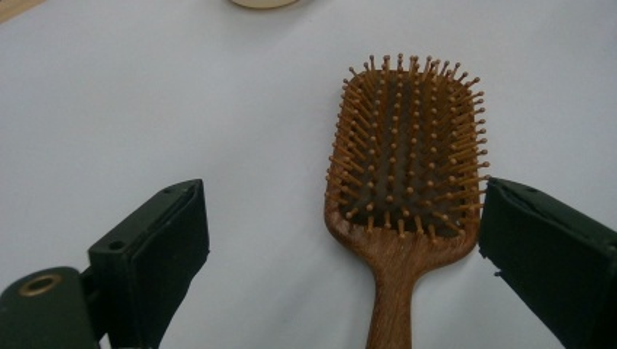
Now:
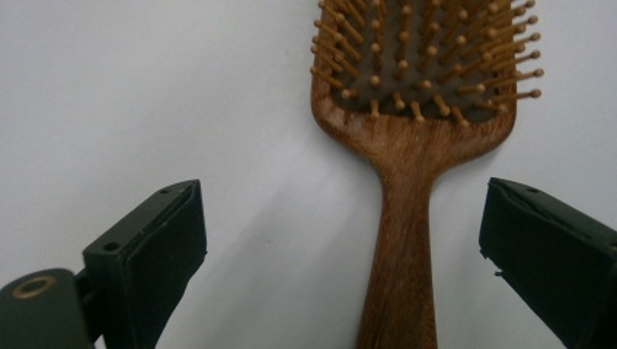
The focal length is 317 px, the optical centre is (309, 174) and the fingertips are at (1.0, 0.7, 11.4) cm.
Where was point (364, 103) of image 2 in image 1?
[363, 218]
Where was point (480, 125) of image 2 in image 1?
[451, 240]
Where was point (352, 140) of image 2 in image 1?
[354, 245]
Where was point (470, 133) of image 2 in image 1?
[443, 245]
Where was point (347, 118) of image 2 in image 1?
[350, 228]
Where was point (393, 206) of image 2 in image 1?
[383, 300]
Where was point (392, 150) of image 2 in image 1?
[383, 256]
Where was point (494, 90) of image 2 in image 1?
[461, 213]
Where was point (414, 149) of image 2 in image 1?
[399, 255]
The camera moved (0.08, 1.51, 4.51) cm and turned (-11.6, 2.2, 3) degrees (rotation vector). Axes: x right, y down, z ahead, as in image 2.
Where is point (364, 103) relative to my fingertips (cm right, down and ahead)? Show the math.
Match in image 1: (363, 218)
Lens distortion: small
With the camera's turn undone = (363, 218) rotated by (11.6, -2.2, -3) degrees = (351, 151)
Parallax in y = 151 - 103 = 48 px
Pixels from centre = 151 - 174 = -23 px
Depth = (focal length * move down - pixels from centre * move ahead) / parallax = (317 * 1.51 - (-23) * 4.51) / 48 = (478.67 - (-103.73)) / 48 = 582.4 / 48 = 12.1 cm
Right of the camera = (x - centre x) * depth / focal length = (364 - 309) * 12.1 / 317 = 2.1 cm
Down from the camera = (y - centre y) * depth / focal length = (103 - 174) * 12.1 / 317 = -2.7 cm
Offset = (right, down, depth) - fingertips = (2.1, -2.7, 12.1) - (1.0, 0.7, 11.4) = (1.1, -3.4, 0.7) cm
Would the fingertips close on that exact spot? no
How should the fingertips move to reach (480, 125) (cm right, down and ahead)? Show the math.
Match in image 1: (451, 240)
Lens distortion: small
With the camera's turn undone = (451, 240) rotated by (11.6, -2.2, -3) degrees = (436, 167)
Parallax in x = 436 - 480 = -44 px
Pixels from centre = 436 - 309 = 127 px
Depth = (focal length * move right - pixels from centre * move ahead) / parallax = (317 * 0.08 - 127 * 4.51) / (-44) = (25.36 - 572.77) / (-44) = -547.41 / (-44) = 12.4 cm
Right of the camera = (x - centre x) * depth / focal length = (480 - 309) * 12.4 / 317 = 6.7 cm
Down from the camera = (y - centre y) * depth / focal length = (125 - 174) * 12.4 / 317 = -1.9 cm
Offset = (right, down, depth) - fingertips = (6.7, -1.9, 12.4) - (1.0, 0.7, 11.4) = (5.7, -2.6, 1.0) cm
Would the fingertips close on that exact spot? no
